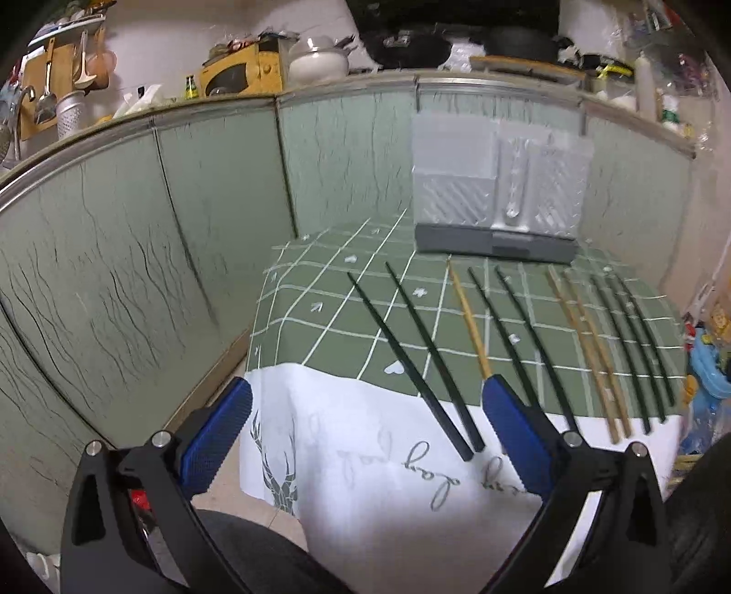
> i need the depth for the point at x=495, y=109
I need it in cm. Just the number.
53.0
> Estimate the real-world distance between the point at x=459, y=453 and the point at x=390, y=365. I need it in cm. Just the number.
9.2
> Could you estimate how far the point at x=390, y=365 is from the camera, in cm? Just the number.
22.4
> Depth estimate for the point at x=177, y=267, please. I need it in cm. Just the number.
55.2
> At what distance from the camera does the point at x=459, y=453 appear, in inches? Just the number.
6.1
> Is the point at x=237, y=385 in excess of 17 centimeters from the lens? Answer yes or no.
No
